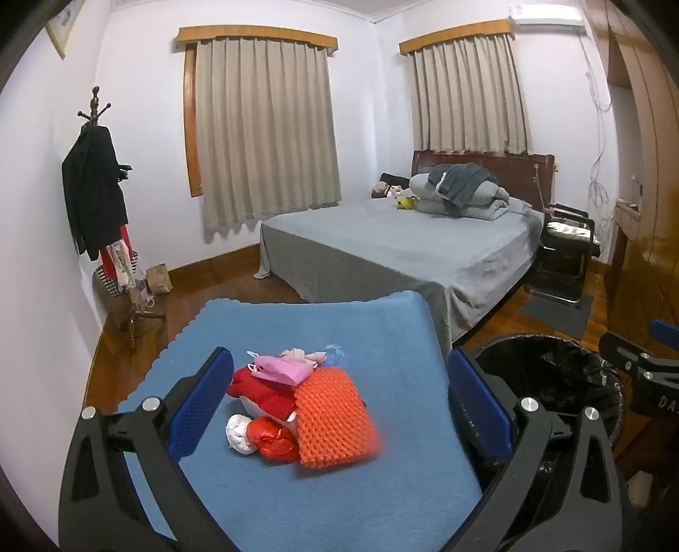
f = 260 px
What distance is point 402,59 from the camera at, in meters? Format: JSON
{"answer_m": 2.551}
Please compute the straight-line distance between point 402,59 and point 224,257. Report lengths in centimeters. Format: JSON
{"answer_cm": 343.6}
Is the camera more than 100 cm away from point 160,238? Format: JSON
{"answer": true}
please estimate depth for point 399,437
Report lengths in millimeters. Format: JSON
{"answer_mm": 303}
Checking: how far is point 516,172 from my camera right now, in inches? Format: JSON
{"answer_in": 80.4}
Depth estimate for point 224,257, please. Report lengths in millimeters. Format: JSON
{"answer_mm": 2447}
